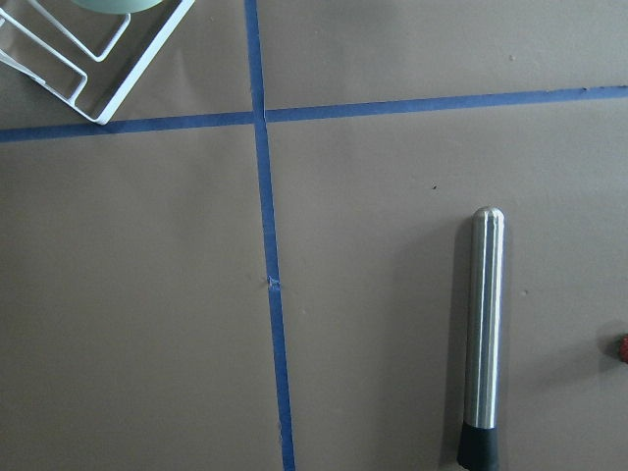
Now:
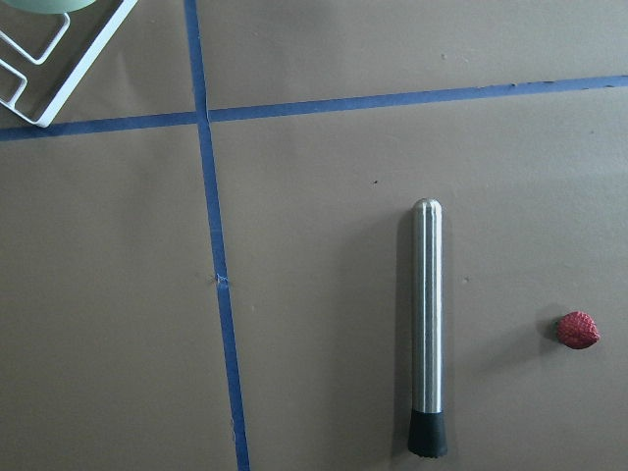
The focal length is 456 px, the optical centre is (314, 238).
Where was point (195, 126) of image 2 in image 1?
[252, 126]
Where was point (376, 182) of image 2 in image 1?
[435, 187]
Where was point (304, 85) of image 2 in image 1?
[364, 86]
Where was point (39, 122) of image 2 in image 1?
[98, 119]
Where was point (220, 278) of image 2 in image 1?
[272, 280]
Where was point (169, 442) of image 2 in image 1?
[217, 441]
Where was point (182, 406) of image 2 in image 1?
[230, 407]
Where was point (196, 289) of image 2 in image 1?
[248, 292]
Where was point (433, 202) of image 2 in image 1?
[495, 211]
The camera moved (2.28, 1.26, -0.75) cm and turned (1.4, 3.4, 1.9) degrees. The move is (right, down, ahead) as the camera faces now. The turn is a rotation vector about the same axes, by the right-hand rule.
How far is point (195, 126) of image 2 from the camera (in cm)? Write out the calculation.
Same point in image 1: (252, 126)
Lens distortion: small
Corrected for the turn = (252, 126) rotated by (-1.4, -3.4, -1.9) degrees = (221, 139)
Parallax in x = 221 - 195 = 26 px
Pixels from centre = 221 - 314 = -93 px
Depth = (focal length · move right - pixels from centre · move ahead) / parallax = (456 · 2.28 - (-93) · (-0.75)) / 26 = (1039.68 - 69.75) / 26 = 969.93 / 26 = 37.3 cm
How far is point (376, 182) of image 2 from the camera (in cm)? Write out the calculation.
Same point in image 1: (435, 187)
Lens distortion: small
Corrected for the turn = (435, 187) rotated by (-1.4, -3.4, -1.9) degrees = (405, 195)
Parallax in x = 405 - 376 = 29 px
Pixels from centre = 405 - 314 = 91 px
Depth = (focal length · move right - pixels from centre · move ahead) / parallax = (456 · 2.28 - 91 · (-0.75)) / 29 = (1039.68 - (-68.25)) / 29 = 1107.93 / 29 = 38.2 cm
